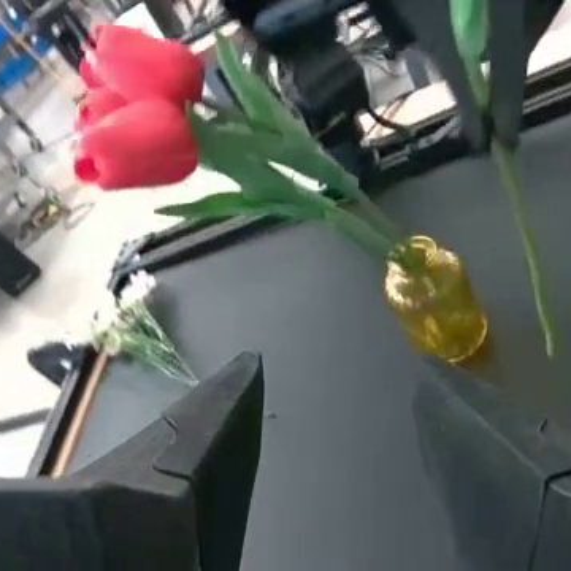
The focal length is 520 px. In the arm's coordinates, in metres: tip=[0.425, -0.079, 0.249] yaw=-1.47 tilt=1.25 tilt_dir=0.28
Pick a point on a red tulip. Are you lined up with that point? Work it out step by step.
Red tulip: at (137, 148)
Spot straight below the gripper: below the image
Offset right in the image: about -0.055 m
Offset up in the image: about 0.098 m
Image right, in the arm's axes = (cos(yaw), sin(yaw)) = (cos(-1.47), sin(-1.47)) = (0.101, -0.995)
Image up, in the arm's axes = (-sin(yaw), cos(yaw)) = (0.995, 0.101)
Move = offset right * image right + offset up * image up = -0.055 * (0.101, -0.995) + 0.098 * (0.995, 0.101) = (0.092, 0.065) m
Target = tip + move = (0.425, -0.079) + (0.092, 0.065) = (0.517, -0.014) m
Distance to move = sqrt(0.092^2 + 0.065^2) = 0.113 m
Lined up (within 0.02 m)? 0.113 >= 0.02, so no
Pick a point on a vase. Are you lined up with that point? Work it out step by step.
Vase: at (429, 291)
Spot straight below the gripper: below the image
Offset right in the image: about 0.002 m
Offset up in the image: about 0.200 m
Image right, in the arm's axes = (cos(yaw), sin(yaw)) = (cos(-1.47), sin(-1.47)) = (0.101, -0.995)
Image up, in the arm's axes = (-sin(yaw), cos(yaw)) = (0.995, 0.101)
Move = offset right * image right + offset up * image up = 0.002 * (0.101, -0.995) + 0.200 * (0.995, 0.101) = (0.199, 0.018) m
Target = tip + move = (0.425, -0.079) + (0.199, 0.018) = (0.624, -0.061) m
Distance to move = sqrt(0.199^2 + 0.018^2) = 0.200 m
Lined up (within 0.02 m)? 0.200 >= 0.02, so no
